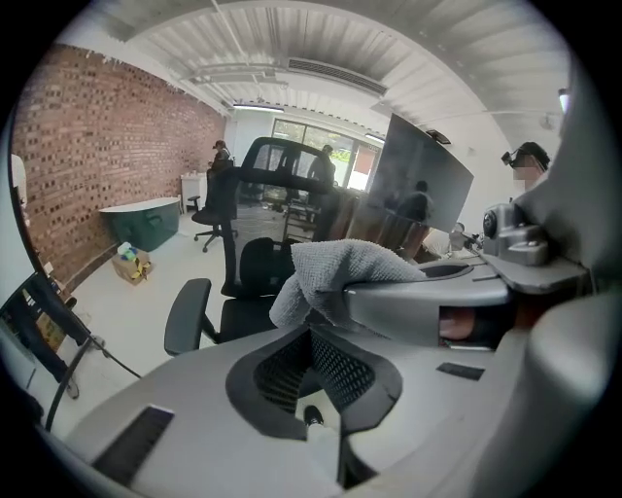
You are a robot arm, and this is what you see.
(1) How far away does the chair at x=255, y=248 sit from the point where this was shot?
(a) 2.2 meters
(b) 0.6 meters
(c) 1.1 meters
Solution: b
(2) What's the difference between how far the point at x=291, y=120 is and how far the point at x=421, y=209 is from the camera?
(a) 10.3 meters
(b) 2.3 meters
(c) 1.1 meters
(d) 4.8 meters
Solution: b
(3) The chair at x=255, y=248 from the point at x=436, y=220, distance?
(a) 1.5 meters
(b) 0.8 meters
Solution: a
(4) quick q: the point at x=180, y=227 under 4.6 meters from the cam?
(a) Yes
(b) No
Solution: a
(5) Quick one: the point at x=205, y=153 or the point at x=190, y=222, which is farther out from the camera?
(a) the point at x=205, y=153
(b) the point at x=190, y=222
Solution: a
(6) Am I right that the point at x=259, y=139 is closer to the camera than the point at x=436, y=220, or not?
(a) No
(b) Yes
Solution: b
